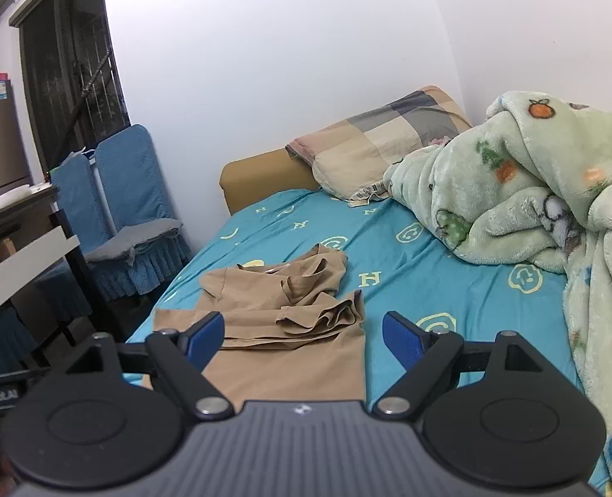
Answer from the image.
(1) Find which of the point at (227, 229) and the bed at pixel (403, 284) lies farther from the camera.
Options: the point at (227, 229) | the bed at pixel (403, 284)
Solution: the point at (227, 229)
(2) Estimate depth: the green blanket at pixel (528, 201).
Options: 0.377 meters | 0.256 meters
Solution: 0.377 meters
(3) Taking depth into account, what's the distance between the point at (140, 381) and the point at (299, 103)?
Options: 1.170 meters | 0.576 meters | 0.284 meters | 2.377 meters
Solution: 1.170 meters
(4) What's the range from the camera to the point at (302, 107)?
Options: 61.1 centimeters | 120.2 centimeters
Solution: 120.2 centimeters
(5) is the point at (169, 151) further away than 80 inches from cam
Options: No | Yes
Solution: No
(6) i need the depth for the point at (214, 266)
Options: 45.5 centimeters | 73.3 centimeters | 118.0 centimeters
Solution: 73.3 centimeters
